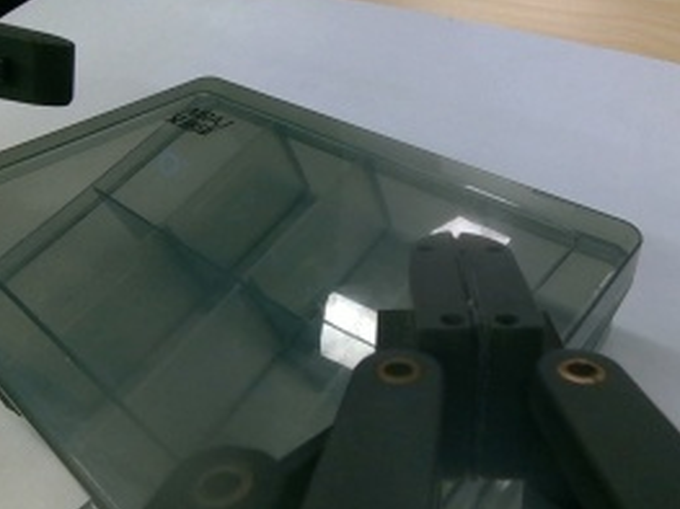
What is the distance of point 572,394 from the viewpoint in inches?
2.47

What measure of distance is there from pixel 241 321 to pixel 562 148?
0.152 meters

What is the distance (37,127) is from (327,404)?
312mm

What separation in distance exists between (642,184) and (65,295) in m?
0.214

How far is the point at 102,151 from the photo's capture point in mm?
229

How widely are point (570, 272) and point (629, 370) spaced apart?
46 millimetres

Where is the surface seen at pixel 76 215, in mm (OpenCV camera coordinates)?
(-94, -14, 215)

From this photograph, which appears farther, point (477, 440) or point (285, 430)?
point (285, 430)

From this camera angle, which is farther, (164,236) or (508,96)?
(508,96)

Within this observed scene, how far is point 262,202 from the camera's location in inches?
8.08

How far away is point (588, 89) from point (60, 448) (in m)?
0.247

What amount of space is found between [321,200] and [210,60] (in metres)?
0.207

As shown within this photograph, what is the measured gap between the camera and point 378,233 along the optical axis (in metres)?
0.183

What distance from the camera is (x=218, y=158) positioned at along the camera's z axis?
0.741 feet

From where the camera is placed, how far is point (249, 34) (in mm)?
368

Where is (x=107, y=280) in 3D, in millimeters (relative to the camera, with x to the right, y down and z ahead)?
(-77, 9, 199)

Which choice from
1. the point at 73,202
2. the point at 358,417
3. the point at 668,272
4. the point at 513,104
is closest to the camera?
the point at 358,417

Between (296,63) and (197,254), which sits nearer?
(197,254)

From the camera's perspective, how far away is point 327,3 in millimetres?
366

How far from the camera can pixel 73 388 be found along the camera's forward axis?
0.173 meters

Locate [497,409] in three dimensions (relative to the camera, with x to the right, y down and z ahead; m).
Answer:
(0.022, 0.022, 0.076)

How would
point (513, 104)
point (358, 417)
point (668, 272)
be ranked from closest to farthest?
1. point (358, 417)
2. point (668, 272)
3. point (513, 104)

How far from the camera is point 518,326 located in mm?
74
